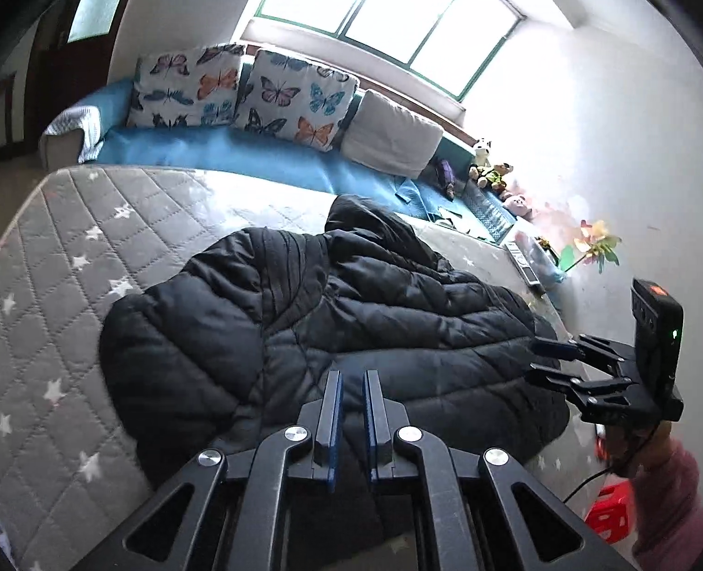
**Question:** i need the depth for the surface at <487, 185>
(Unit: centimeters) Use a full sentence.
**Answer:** The image puts the surface at <487, 185> at a depth of 215.7 centimetres.

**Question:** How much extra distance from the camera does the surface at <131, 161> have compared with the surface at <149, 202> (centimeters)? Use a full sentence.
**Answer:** The surface at <131, 161> is more remote from the camera than the surface at <149, 202> by 55.2 centimetres.

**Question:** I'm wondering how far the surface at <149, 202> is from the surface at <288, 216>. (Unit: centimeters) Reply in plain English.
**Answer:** Straight-line distance, the surface at <288, 216> to the surface at <149, 202>: 21.2 centimetres.

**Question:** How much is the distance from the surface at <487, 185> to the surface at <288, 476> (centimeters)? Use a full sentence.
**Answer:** Measured in 3D, the distance from the surface at <487, 185> to the surface at <288, 476> is 258.4 centimetres.

